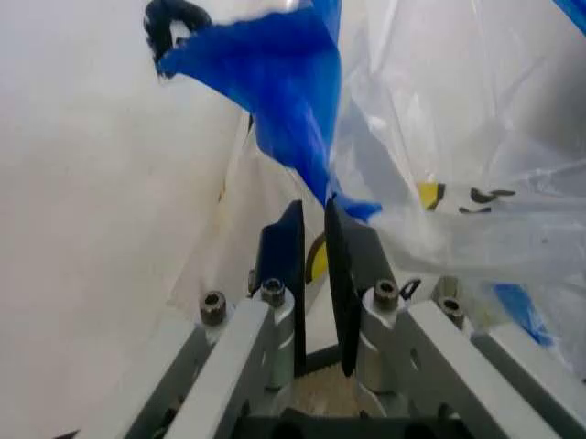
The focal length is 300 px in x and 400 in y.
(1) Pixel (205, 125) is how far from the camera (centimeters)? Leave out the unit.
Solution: 29.8
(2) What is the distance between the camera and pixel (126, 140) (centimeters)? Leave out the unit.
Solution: 28.0
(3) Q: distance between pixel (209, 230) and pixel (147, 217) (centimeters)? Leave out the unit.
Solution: 6.7
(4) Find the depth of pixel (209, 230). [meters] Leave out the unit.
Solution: 0.349
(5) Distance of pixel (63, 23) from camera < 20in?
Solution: yes
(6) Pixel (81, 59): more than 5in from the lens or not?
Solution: yes
